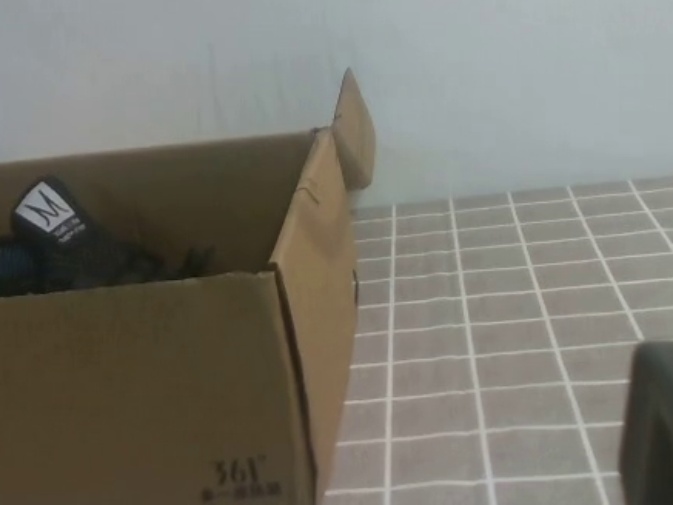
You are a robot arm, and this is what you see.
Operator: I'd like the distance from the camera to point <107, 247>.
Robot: Maybe 56.1 cm.
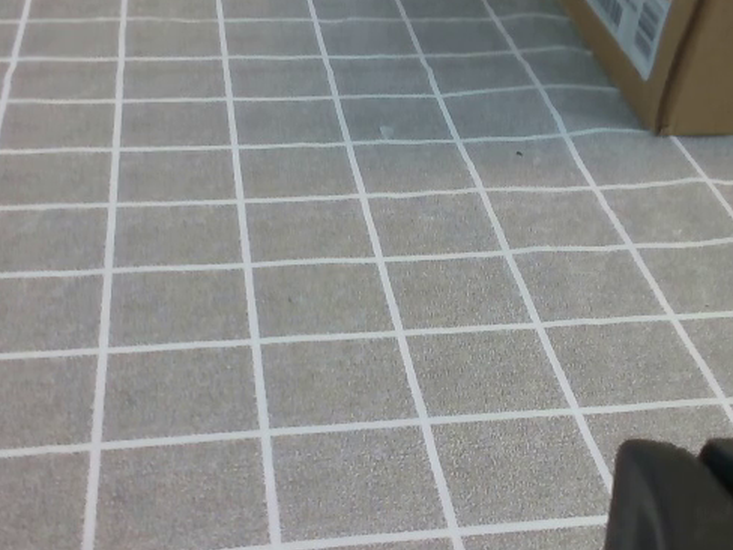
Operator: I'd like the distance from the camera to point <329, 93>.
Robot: Maybe 42.6 cm.
